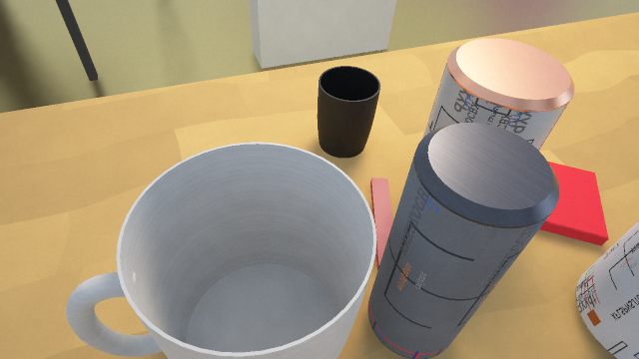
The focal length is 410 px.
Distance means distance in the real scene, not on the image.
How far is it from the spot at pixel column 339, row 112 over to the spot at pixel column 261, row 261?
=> 12 cm.
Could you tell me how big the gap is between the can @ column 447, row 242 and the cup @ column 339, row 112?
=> 11 cm.
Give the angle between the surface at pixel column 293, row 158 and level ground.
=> 90°.
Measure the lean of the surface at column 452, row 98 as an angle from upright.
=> 0°.
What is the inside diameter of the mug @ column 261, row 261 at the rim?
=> 10 cm.
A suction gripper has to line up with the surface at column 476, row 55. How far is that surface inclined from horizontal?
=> 0°.
